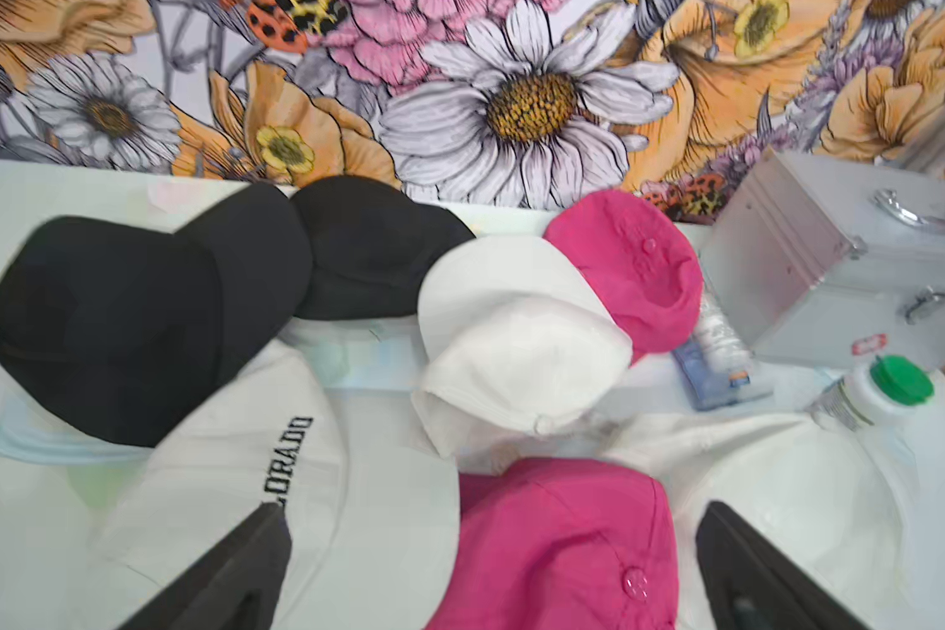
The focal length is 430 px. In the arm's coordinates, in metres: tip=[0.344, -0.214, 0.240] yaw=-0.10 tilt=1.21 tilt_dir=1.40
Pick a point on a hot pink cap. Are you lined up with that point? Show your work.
Hot pink cap: at (634, 259)
Where the gripper would land, going straight down: (435, 629)
Gap right in the picture ≈ 0.190 m
Gap up in the picture ≈ 0.312 m
Picture right, in the arm's axes = (cos(yaw), sin(yaw)) = (cos(-0.10), sin(-0.10)) = (0.995, -0.100)
Picture up, in the arm's axes = (-sin(yaw), cos(yaw)) = (0.100, 0.995)
Move = gap right × picture right + gap up × picture up = 0.190 × (0.995, -0.100) + 0.312 × (0.100, 0.995) = (0.220, 0.291) m
Goal = tip + move = (0.344, -0.214) + (0.220, 0.291) = (0.564, 0.077) m
Length of the move = √(0.220² + 0.291²) = 0.365 m
Lined up (within 0.02 m)? 0.365 ≥ 0.02, so no
